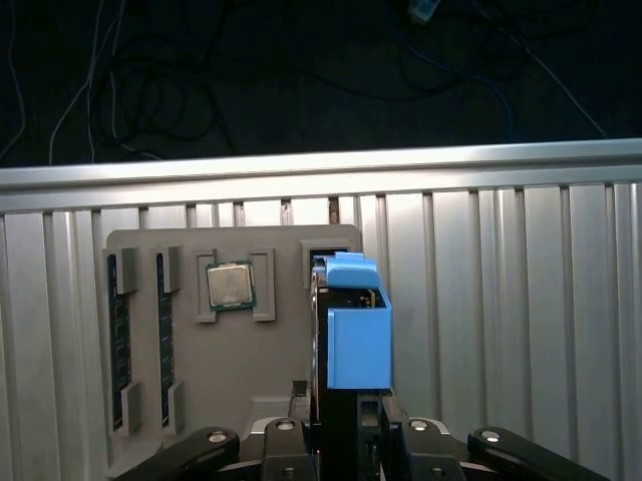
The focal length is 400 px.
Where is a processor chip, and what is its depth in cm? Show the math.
Pixel: (231, 283)
Edges: (228, 262), (233, 309)
Size in pixels = sqrt((233 - 228)**2 + (309 - 262)**2) = 47 px
Real size ~ 3.7 cm
Distance = focal length * real size / size in pixels = 400 * 3.7 / 47 = 31.5 cm
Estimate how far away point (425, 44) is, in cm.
116.8
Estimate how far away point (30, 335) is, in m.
0.33
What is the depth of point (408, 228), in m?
0.34
